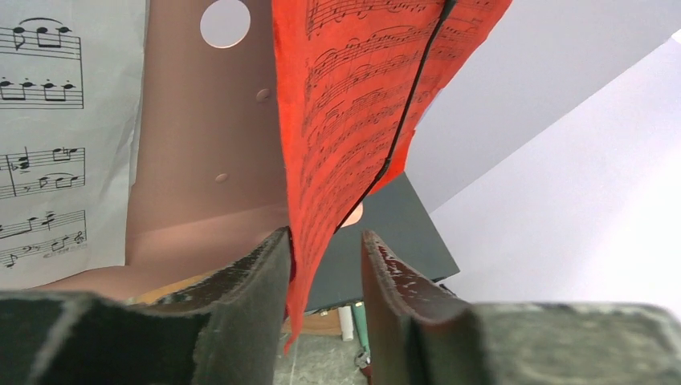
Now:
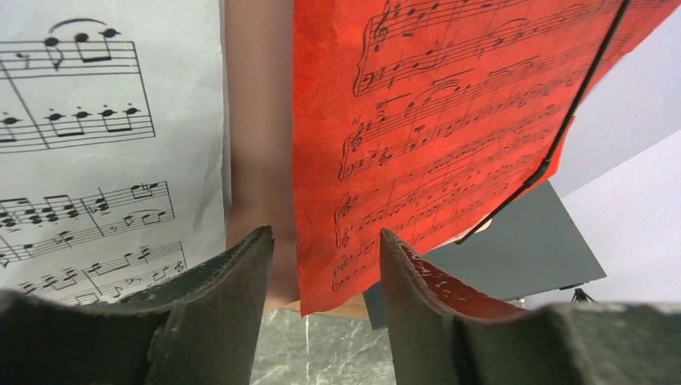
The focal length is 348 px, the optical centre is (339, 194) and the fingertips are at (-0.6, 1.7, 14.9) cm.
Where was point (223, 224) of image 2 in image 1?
[126, 196]
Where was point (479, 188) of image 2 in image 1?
[351, 186]
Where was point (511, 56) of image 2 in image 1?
[364, 89]
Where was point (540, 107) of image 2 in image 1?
[388, 123]
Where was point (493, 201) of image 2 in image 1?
[359, 196]
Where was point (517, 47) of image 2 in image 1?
[367, 83]
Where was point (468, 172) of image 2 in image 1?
[345, 175]
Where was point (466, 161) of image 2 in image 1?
[345, 167]
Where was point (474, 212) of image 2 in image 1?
[347, 206]
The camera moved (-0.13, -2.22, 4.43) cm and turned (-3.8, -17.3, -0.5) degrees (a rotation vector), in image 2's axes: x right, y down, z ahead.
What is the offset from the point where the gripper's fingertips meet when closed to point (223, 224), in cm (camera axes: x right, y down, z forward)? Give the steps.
Same point in image 1: (126, 196)
Lens distortion: small
Corrected for the turn = (126, 196) rotated by (3.8, 17.3, 0.5) degrees = (251, 173)
Parallax in y = 173 - 224 = -51 px
Pixels from centre = 173 - 194 = -21 px
Depth = (focal length * move down - pixels from centre * move ahead) / parallax = (348 * (-2.22) - (-21) * 4.43) / (-51) = (-772.56 - (-93.03)) / (-51) = -679.53 / (-51) = 13.3 cm
Right of the camera = (x - centre x) * depth / focal length = (223 - 339) * 13.3 / 348 = -4.4 cm
Down from the camera = (y - centre y) * depth / focal length = (224 - 194) * 13.3 / 348 = 1.1 cm
From the fingertips = (right, down, depth) - fingertips = (-4.4, 1.1, 13.3) - (-0.6, 1.7, 14.9) = (-3.8, -0.6, -1.6) cm
Between the fingers? maybe
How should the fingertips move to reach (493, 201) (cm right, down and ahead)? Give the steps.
Same point in image 1: (359, 196)
Lens distortion: small
Corrected for the turn = (359, 196) rotated by (3.8, 17.3, 0.5) degrees = (470, 173)
Parallax in y = 173 - 201 = -28 px
Pixels from centre = 173 - 194 = -21 px
Depth = (focal length * move down - pixels from centre * move ahead) / parallax = (348 * (-2.22) - (-21) * 4.43) / (-28) = (-772.56 - (-93.03)) / (-28) = -679.53 / (-28) = 24.3 cm
Right of the camera = (x - centre x) * depth / focal length = (493 - 339) * 24.3 / 348 = 10.8 cm
Down from the camera = (y - centre y) * depth / focal length = (201 - 194) * 24.3 / 348 = 0.5 cm
From the fingertips = (right, down, depth) - fingertips = (10.8, 0.5, 24.3) - (-0.6, 1.7, 14.9) = (11.4, -1.2, 9.4) cm
Between the fingers? no
